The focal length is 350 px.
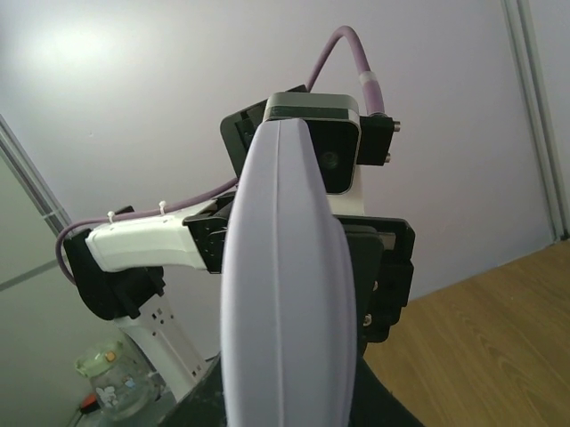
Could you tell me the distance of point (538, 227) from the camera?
0.791 m

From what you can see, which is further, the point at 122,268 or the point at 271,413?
the point at 122,268

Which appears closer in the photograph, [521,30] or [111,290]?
[111,290]

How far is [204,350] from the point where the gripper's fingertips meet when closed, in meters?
0.868

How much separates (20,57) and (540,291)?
107.5cm

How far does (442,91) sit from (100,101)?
26.95 inches

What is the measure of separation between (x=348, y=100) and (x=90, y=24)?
69.9 centimetres

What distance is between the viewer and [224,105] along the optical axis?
2.275ft

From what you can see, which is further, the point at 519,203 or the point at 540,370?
the point at 519,203

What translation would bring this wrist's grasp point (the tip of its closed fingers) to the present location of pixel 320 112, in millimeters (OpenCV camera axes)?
(14, -77, 53)

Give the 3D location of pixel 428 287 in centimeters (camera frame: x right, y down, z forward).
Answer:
(33.9, 17.4, 82.7)

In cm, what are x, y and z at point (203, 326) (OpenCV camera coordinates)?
(-20.4, 27.7, 85.7)

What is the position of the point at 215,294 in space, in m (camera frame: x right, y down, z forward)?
(-0.168, 0.191, 0.831)

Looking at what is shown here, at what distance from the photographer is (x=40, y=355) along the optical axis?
0.871m

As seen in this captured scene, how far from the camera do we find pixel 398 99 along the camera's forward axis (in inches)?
27.60

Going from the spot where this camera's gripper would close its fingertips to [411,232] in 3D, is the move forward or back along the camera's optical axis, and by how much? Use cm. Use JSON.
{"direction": "forward", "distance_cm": 9.8}

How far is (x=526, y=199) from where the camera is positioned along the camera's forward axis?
2.533ft

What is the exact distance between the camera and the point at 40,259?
31.40 inches

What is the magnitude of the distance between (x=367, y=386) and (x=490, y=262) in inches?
35.00

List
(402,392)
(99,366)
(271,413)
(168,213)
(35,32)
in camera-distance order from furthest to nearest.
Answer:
(99,366) → (35,32) → (402,392) → (168,213) → (271,413)

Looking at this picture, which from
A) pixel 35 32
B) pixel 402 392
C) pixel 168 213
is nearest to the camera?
pixel 168 213

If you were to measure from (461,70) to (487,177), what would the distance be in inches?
9.23

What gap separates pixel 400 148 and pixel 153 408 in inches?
31.60

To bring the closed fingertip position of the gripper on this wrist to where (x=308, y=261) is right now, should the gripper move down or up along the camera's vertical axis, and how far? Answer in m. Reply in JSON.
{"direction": "up", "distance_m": 0.024}

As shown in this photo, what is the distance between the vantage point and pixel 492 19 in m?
0.662

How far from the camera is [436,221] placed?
78.3 centimetres

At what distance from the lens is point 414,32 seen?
2.182 feet
